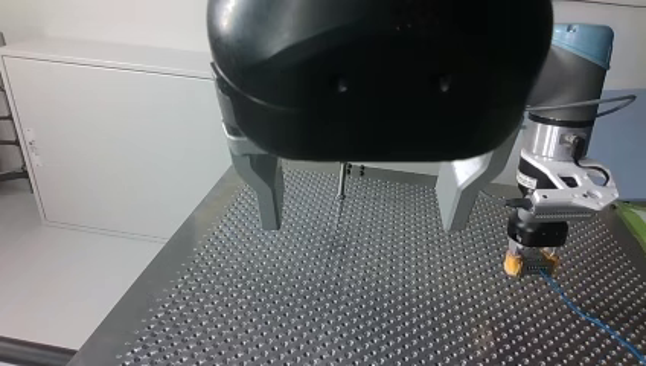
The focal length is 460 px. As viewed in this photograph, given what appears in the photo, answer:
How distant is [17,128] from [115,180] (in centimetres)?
41.7

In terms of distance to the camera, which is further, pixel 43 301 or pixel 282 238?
pixel 43 301

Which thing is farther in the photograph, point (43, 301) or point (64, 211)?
point (64, 211)

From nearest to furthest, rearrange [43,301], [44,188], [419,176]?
1. [419,176]
2. [43,301]
3. [44,188]

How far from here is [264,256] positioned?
731 millimetres

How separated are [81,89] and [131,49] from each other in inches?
9.71

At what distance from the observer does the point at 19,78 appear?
1.703 metres

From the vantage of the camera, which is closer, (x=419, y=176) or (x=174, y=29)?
(x=419, y=176)

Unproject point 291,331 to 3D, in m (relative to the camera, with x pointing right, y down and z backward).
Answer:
(-0.047, 0.173, -0.597)

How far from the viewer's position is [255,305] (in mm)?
633

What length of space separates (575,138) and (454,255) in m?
0.280

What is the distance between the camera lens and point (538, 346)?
60.6cm

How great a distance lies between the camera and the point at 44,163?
1.876 m

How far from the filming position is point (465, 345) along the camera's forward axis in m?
0.598

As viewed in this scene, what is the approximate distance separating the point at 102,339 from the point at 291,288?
0.811 feet

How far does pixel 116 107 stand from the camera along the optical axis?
1688 mm

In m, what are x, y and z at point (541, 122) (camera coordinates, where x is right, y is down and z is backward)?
(0.266, -0.093, -0.580)

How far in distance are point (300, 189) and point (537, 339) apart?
1.645 feet

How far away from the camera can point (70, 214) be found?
1.977 metres

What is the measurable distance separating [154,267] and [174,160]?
113.7 centimetres

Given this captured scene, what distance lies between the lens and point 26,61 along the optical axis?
65.47 inches

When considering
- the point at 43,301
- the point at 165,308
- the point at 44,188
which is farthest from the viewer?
the point at 44,188

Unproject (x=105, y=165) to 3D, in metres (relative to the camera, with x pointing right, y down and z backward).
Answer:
(-0.872, -0.126, -1.823)
